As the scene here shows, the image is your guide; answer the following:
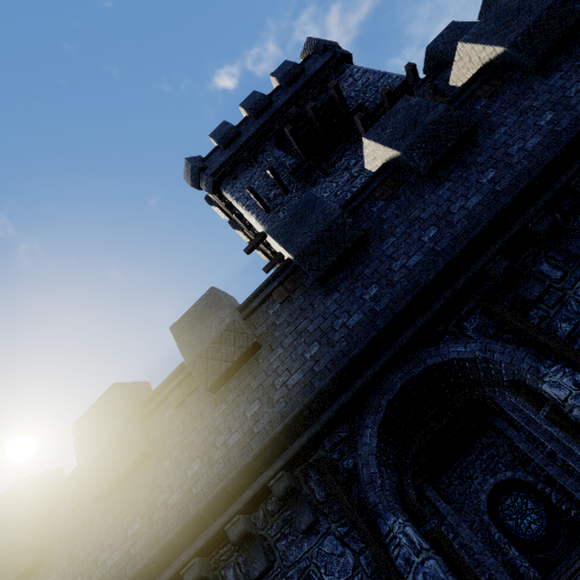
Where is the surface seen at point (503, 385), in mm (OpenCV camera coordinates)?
(3676, 1622, 6740)

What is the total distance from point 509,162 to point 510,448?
18.6m

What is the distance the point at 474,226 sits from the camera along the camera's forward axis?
6.56 metres

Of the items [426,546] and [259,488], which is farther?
[259,488]

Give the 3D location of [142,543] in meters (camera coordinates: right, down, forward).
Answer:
(-2.57, 4.39, 6.77)

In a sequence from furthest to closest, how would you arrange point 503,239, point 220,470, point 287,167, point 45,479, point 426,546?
point 287,167 > point 45,479 > point 220,470 > point 503,239 > point 426,546

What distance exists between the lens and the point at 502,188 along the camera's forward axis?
6.63 m

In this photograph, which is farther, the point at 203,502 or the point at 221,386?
the point at 221,386

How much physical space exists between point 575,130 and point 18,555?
505 inches

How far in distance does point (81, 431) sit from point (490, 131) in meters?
10.3

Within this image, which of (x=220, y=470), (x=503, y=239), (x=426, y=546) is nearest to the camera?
(x=426, y=546)

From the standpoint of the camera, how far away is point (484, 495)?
1991cm

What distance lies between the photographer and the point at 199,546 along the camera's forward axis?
250 inches

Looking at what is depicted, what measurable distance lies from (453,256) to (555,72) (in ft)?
14.4

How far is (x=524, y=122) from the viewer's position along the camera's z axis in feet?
23.1

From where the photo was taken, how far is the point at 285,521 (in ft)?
20.6

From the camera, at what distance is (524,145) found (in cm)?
682

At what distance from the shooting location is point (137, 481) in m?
7.44

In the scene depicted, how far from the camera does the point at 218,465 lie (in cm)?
677

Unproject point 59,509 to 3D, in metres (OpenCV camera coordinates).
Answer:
(-4.82, 4.56, 8.05)

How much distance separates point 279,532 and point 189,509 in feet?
5.24

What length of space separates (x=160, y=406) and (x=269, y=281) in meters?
3.50

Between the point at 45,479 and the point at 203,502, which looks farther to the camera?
the point at 45,479
